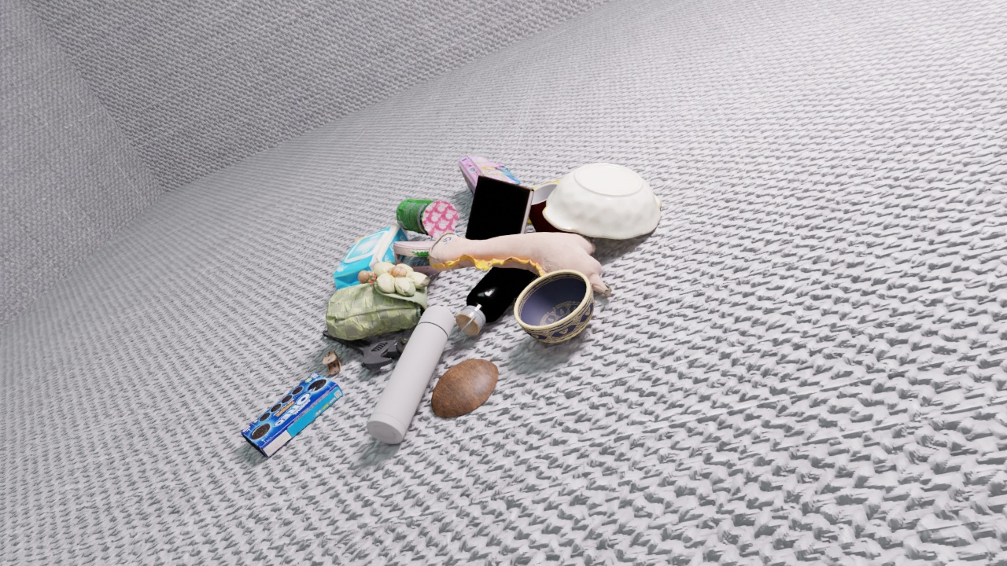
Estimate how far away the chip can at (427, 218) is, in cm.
143.9
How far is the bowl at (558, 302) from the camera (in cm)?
100.4
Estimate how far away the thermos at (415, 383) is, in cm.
103.0
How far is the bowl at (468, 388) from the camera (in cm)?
100.3
